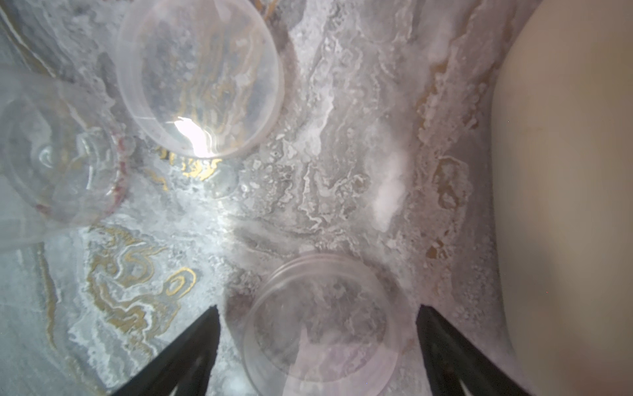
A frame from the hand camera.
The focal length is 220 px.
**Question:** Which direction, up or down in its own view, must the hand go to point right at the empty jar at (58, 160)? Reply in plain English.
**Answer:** Go up.

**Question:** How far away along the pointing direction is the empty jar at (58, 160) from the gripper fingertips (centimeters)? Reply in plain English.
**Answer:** It's 2.3 cm.

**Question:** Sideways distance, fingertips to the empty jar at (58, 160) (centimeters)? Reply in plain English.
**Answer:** 10.6 cm left to line up with the empty jar at (58, 160).

